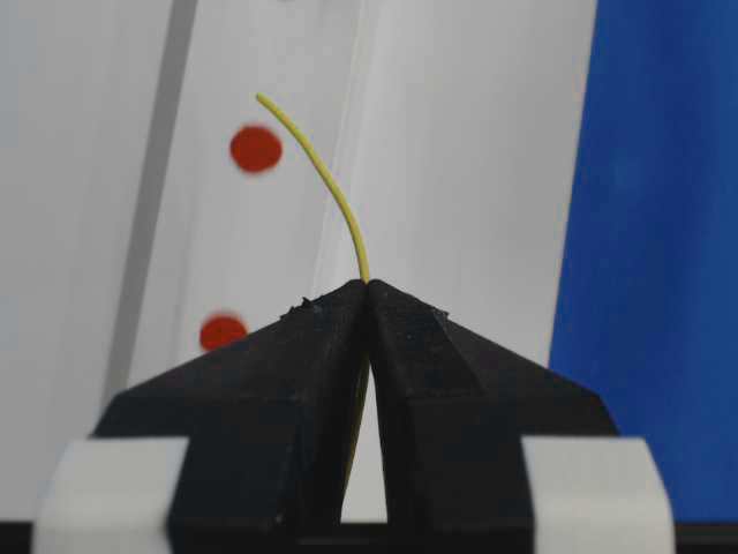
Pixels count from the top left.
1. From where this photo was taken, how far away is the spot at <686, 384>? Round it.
It's about 0.27 m away.
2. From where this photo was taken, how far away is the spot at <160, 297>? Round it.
It's about 0.24 m away.
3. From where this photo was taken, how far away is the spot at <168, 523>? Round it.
It's about 0.06 m away.
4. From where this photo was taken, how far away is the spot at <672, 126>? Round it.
It's about 0.27 m away.
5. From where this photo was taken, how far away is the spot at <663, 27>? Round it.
It's about 0.27 m away.
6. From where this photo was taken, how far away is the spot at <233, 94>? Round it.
It's about 0.24 m away.
